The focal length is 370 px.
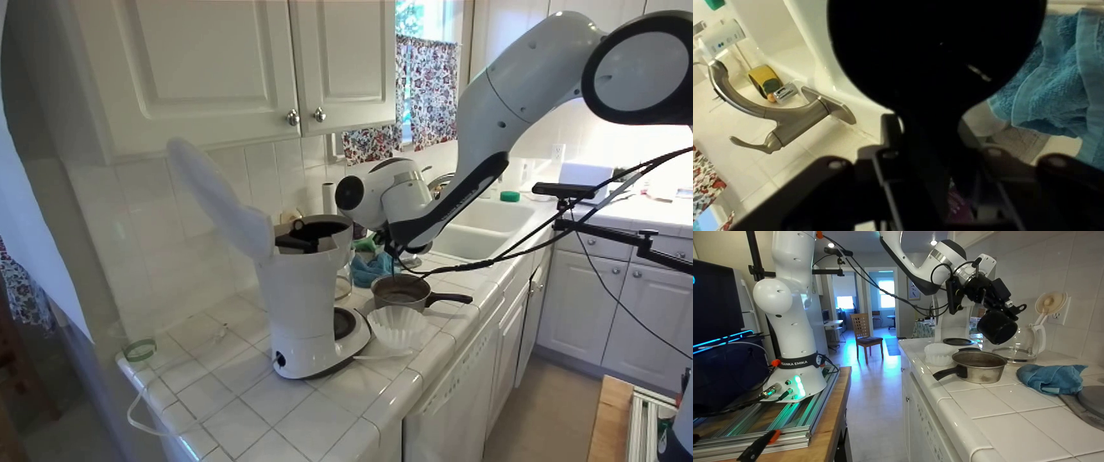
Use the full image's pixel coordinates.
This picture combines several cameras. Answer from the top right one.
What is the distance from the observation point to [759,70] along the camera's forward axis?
4.293 ft

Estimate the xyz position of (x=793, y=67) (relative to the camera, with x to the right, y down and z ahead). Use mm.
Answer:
(-320, -144, 1094)

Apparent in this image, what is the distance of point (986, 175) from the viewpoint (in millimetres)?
118

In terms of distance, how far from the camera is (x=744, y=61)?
58.32 inches

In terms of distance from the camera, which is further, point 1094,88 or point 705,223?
point 705,223

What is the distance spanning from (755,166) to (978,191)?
3.666 feet

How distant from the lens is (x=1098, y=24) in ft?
0.914

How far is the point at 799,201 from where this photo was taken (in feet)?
0.332

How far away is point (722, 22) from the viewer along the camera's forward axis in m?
1.318

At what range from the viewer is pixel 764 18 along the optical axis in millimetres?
1172

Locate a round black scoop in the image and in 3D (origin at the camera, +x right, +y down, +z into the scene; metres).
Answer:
(935, 2), at (0.013, -0.040, 0.133)

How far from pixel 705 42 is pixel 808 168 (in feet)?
4.575

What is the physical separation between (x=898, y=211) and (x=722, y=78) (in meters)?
0.945

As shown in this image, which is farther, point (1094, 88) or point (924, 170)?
point (1094, 88)

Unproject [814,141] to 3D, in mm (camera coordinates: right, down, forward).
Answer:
(-251, 76, 1097)

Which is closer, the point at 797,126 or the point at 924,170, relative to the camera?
the point at 924,170

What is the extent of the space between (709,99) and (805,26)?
1.106 meters

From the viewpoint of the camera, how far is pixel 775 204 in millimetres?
100
